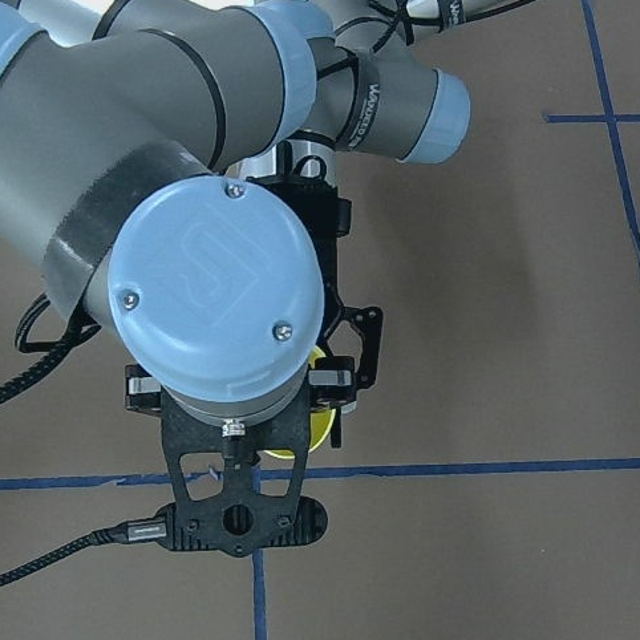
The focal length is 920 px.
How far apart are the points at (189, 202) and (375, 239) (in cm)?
64.0
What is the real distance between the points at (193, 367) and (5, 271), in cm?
66.0
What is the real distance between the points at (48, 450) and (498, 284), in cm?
46.6
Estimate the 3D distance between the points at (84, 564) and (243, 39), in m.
0.507
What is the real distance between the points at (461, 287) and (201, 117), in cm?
54.8
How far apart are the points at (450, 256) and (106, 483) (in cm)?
40.8
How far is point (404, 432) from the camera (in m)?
0.856
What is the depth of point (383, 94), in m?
0.704
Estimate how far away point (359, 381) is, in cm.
67.1
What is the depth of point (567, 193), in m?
0.975
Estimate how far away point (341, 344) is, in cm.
89.3
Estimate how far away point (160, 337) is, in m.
0.310
